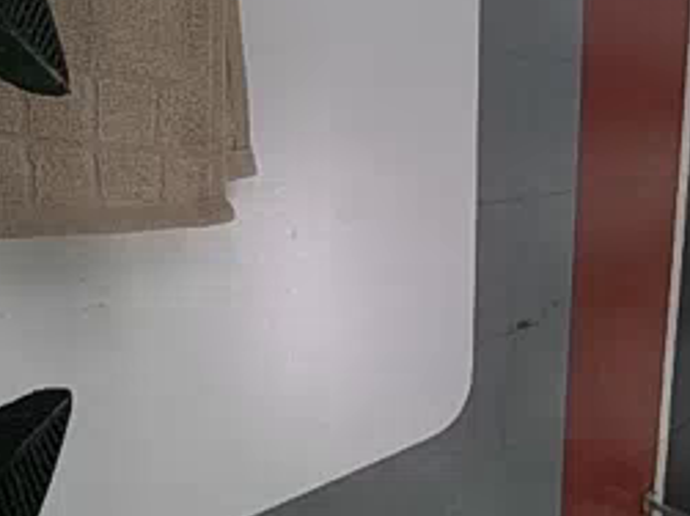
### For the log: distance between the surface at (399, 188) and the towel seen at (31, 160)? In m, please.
around 0.219 m

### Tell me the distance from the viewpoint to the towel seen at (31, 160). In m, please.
around 0.229 m

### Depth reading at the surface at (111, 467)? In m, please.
around 0.281 m

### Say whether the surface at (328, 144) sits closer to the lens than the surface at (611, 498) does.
yes

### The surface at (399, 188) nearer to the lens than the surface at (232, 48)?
no

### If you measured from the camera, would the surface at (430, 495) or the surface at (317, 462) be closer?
the surface at (317, 462)

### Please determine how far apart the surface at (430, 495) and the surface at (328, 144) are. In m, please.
around 1.641 m

